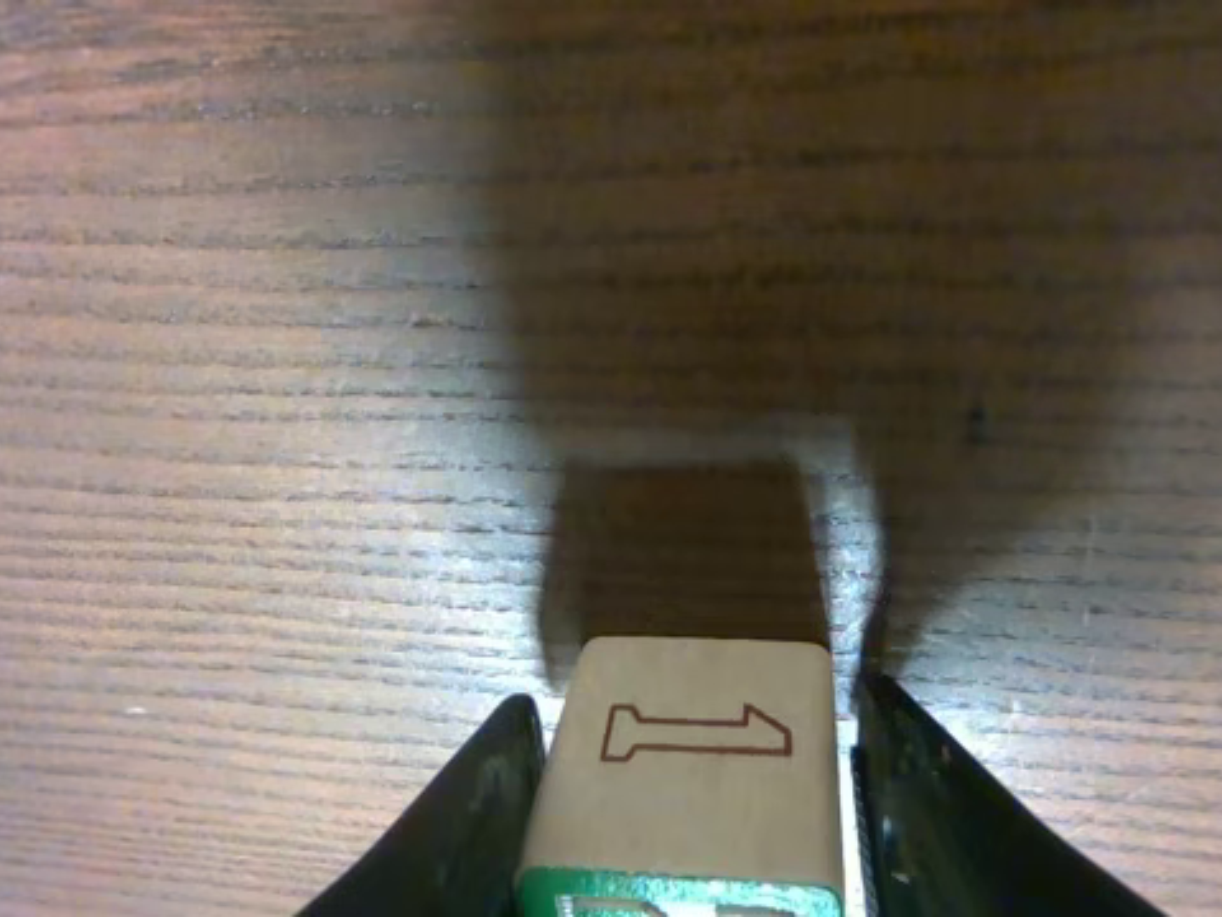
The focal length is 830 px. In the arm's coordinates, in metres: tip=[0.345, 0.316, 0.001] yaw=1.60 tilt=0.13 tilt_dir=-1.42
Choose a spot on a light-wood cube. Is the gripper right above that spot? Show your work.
Light-wood cube: at (683, 826)
Spot straight below the gripper: (686, 706)
Error right in the picture ~ 0.003 m
Error up in the picture ~ 0.008 m, ignoring height (the point only appears below the landing spot because of the viewpoint)
Picture right, in the arm's axes = (cos(yaw), sin(yaw)) = (cos(1.60), sin(1.60)) = (-0.029, 1.000)
Picture up, in the arm's axes = (-sin(yaw), cos(yaw)) = (-1.000, -0.029)
Move = error right * picture right + error up * picture up = 0.003 * (-0.029, 1.000) + 0.008 * (-1.000, -0.029) = (-0.008, 0.003) m
Goal = tip + move = (0.345, 0.316) + (-0.008, 0.003) = (0.337, 0.319) m
Length of the move = sqrt((-0.008)**2 + 0.003**2) = 0.009 m
Lined up (within 0.02 m)? 0.009 < 0.02, so yes
